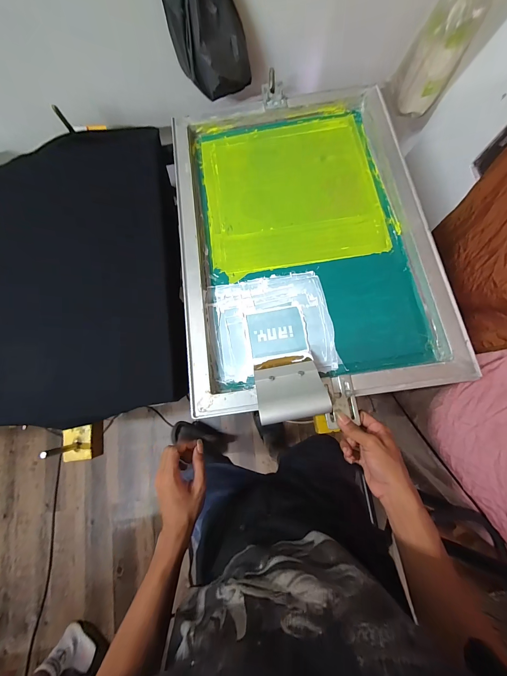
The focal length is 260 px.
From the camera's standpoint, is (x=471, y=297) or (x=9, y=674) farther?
(x=9, y=674)

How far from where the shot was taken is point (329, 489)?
47.3 cm

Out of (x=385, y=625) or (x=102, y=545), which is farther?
(x=102, y=545)

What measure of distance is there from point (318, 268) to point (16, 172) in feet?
2.524

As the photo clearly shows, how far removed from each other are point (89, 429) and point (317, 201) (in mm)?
642

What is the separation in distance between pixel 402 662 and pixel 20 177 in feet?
3.374

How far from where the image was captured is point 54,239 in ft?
2.351

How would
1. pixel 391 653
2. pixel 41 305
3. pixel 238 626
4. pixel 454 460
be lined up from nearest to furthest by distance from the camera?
pixel 391 653, pixel 238 626, pixel 454 460, pixel 41 305

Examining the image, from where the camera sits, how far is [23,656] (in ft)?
3.727

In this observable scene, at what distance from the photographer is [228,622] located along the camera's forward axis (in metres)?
0.237

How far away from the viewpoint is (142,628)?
0.324m

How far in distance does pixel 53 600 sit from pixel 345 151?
2031 millimetres

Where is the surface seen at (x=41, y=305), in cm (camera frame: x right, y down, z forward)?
(-56.1, -8.5, 69.5)

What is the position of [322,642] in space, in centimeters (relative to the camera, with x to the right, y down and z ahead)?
(5.1, 22.5, 19.5)

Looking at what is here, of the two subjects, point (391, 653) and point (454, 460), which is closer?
point (391, 653)

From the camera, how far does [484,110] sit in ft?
1.932

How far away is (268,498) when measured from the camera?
0.464m

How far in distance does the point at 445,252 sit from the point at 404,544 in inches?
25.07

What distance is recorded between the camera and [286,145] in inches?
23.40

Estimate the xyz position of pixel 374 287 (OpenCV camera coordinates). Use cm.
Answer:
(22.7, -9.4, 49.2)

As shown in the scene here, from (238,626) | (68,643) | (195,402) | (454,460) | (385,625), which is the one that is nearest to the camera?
(385,625)

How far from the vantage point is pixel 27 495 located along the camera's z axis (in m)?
1.271

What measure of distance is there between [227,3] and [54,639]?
219.7 cm
